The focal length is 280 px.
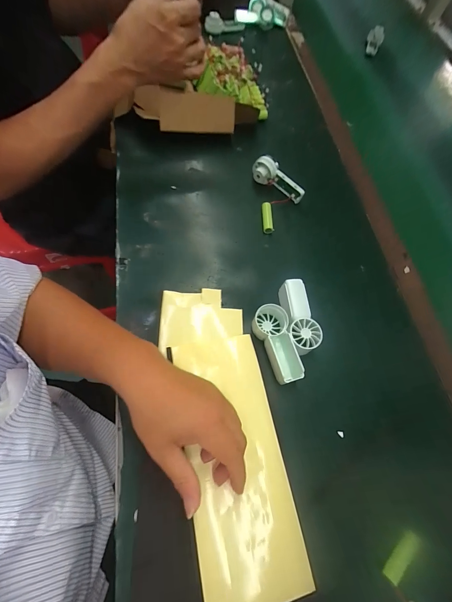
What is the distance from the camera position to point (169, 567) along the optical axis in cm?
28.3

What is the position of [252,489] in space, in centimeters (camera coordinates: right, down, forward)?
(2.7, 19.2, 28.3)

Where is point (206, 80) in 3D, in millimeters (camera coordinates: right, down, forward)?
(-37, -411, 518)

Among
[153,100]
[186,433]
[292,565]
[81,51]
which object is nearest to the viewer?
[186,433]

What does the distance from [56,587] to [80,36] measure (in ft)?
2.83

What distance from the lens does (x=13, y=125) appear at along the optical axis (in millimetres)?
349

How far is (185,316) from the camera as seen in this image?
34.7cm

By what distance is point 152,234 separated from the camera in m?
0.41

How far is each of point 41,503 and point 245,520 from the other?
0.19 meters

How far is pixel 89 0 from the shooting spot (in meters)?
0.50

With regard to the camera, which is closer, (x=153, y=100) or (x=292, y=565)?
(x=292, y=565)

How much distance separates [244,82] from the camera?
1.693 ft

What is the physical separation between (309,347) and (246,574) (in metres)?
0.22

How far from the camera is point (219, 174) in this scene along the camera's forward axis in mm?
475

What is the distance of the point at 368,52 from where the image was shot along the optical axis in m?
0.71

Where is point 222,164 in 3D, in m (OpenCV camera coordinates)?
(-0.007, -0.236, 0.482)

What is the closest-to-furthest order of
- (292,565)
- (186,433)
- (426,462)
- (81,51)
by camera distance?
(186,433) → (292,565) → (426,462) → (81,51)

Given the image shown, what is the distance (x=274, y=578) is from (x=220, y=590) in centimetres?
5.0

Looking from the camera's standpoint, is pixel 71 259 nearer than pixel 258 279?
No

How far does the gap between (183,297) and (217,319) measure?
53mm

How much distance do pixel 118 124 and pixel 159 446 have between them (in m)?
0.51

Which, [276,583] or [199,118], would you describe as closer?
[276,583]

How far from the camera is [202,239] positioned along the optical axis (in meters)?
0.41
